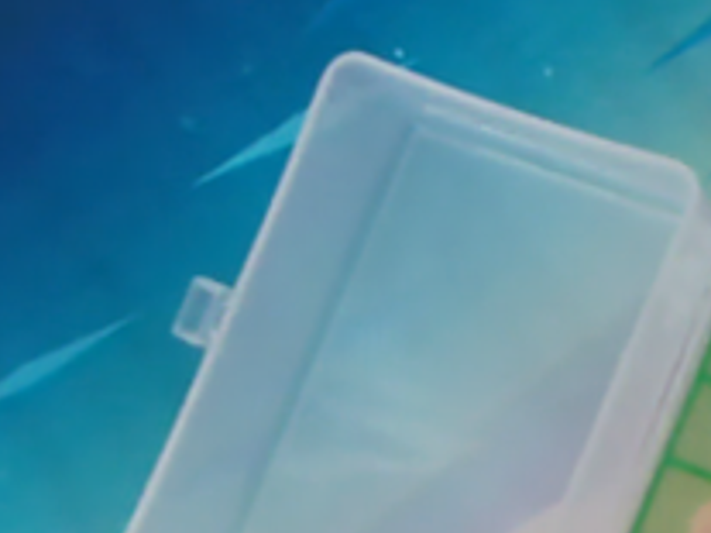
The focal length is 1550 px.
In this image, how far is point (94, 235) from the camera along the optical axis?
17.39 inches

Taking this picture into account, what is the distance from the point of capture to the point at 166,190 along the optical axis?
441 millimetres

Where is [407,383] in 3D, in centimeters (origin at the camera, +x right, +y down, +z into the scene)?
(1.4, 3.2, 42.4)

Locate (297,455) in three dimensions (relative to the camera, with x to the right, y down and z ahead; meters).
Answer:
(-0.016, 0.051, 0.426)

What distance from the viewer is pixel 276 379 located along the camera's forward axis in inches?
14.14

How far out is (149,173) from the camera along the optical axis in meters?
0.442

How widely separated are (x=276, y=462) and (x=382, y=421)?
3.1 centimetres

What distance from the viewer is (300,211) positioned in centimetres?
34.2

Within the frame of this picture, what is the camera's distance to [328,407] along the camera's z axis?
42.7 centimetres

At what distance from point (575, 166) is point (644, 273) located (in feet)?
0.115

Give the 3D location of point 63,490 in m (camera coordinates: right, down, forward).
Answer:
(-0.078, 0.061, 0.435)

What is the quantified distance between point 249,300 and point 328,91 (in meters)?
0.047

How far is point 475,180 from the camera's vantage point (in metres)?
0.428

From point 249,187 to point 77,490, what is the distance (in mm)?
94

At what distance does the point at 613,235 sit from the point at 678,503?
5.98 inches

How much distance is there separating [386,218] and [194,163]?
0.055 m

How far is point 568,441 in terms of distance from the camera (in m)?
0.415

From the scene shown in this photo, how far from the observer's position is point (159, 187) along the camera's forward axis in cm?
44.1
